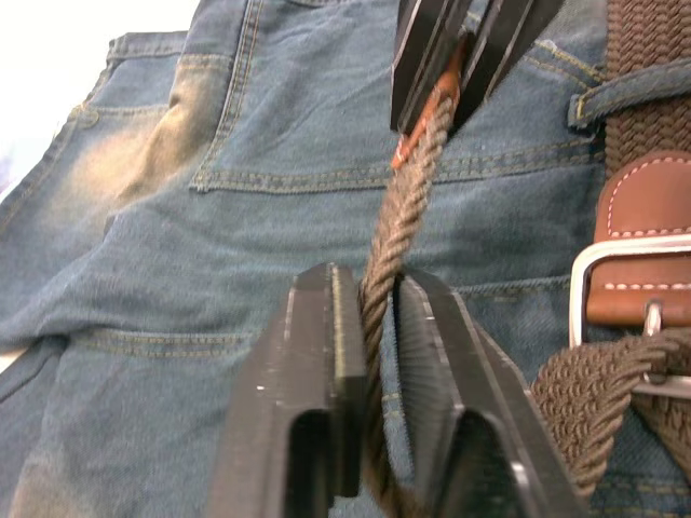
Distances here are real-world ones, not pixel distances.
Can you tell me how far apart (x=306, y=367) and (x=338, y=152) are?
174 mm

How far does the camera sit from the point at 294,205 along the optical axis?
0.22 meters

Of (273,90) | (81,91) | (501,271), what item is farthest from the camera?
(81,91)

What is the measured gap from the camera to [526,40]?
0.10 m

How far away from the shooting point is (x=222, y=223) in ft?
0.74

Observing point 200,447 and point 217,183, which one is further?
point 217,183

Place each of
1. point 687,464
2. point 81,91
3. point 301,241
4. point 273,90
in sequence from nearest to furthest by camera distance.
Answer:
point 687,464, point 301,241, point 273,90, point 81,91

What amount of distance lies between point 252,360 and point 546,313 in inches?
4.44

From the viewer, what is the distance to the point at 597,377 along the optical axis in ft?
0.35

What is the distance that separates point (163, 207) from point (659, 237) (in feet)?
0.75

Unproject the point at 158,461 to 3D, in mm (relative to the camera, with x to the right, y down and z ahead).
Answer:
(-78, 86, 175)

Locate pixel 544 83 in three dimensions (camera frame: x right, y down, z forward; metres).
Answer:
(0.086, -0.074, 0.182)

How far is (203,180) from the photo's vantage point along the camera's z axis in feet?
0.80

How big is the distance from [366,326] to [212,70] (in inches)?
10.26

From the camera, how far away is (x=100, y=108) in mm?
361

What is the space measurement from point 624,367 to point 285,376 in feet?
0.30

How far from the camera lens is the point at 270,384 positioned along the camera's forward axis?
0.198ft

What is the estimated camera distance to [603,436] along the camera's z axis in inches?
3.77

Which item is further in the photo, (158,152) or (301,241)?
(158,152)

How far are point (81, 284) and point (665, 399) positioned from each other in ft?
0.85

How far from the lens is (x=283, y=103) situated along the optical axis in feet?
0.84

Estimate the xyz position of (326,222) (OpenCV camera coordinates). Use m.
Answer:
(-0.008, -0.015, 0.201)

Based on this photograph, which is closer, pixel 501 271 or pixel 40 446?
pixel 501 271
